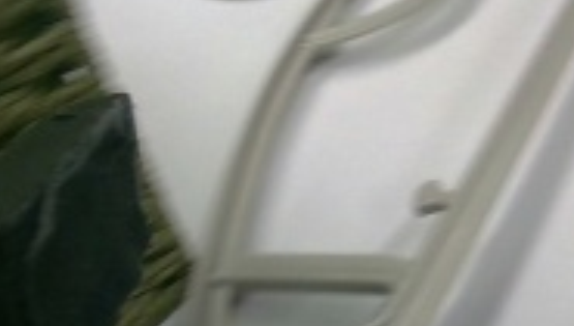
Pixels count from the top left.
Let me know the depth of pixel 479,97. 23.4 cm
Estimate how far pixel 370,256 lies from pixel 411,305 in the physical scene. 1.9 cm
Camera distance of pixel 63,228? 8.1 cm
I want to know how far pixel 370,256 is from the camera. 19.0 cm
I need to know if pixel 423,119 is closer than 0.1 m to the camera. No
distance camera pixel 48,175 8.2 cm
